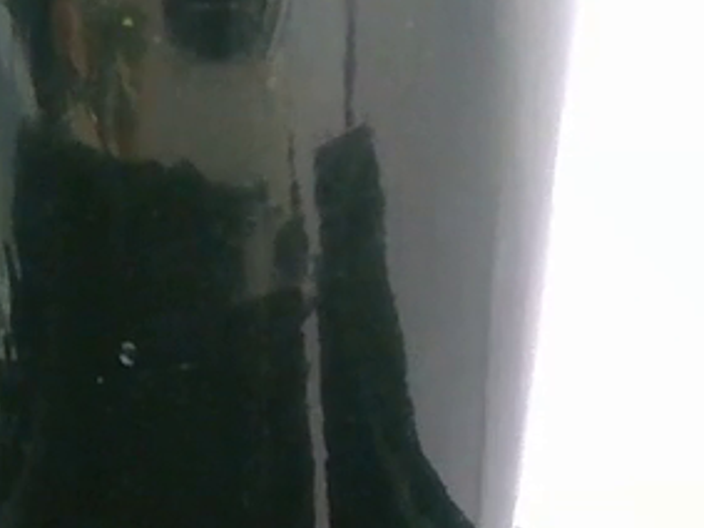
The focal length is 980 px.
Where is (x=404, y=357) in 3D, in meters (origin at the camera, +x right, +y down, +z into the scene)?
(0.004, 0.007, 0.077)

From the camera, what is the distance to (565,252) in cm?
60.8

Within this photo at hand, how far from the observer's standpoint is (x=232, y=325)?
70mm

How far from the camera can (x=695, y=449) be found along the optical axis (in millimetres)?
599

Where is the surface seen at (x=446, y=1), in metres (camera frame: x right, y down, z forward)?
(0.006, -0.018, 0.071)

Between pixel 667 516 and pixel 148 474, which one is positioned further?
pixel 667 516

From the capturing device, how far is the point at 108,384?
0.232ft

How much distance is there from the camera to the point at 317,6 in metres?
0.066

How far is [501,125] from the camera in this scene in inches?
3.05

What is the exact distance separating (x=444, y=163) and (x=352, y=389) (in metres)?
0.018

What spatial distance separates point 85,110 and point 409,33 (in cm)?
2.2

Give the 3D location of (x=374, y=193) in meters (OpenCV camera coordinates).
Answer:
(0.001, -0.005, 0.071)

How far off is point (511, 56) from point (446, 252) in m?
0.015

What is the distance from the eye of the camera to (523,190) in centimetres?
8.2

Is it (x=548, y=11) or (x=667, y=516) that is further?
(x=667, y=516)

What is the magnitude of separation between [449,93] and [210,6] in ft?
0.062

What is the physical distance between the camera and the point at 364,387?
0.075 meters

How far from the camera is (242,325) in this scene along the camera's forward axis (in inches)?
2.75

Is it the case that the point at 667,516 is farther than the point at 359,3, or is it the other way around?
the point at 667,516

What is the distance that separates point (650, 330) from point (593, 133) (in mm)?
120
